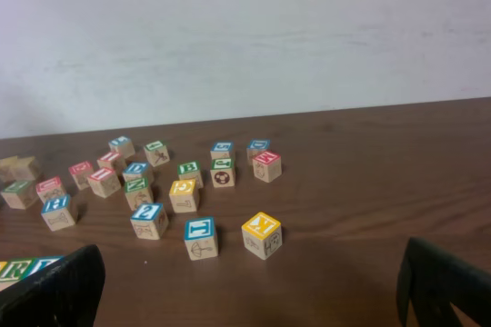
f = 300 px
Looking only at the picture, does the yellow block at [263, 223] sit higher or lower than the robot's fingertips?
higher
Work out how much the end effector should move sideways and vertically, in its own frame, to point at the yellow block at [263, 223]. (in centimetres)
right: 1.5 cm; down: 11.1 cm
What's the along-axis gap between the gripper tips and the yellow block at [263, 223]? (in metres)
0.176 m
